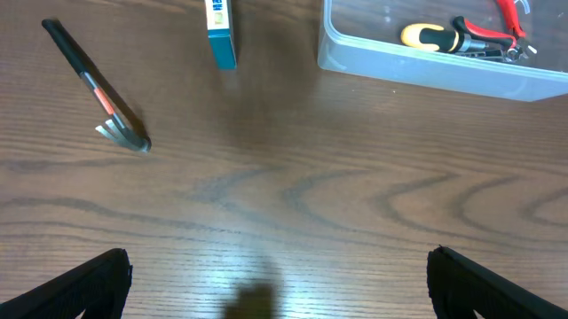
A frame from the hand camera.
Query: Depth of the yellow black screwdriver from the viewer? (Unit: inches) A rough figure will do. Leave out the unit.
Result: 13
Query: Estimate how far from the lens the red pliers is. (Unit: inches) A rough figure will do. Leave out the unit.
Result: 15
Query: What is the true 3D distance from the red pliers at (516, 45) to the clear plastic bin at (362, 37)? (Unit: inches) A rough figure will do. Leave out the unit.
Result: 8
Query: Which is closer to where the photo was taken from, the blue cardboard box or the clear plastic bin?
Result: blue cardboard box
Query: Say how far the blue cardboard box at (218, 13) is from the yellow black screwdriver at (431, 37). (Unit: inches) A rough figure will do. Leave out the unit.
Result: 10
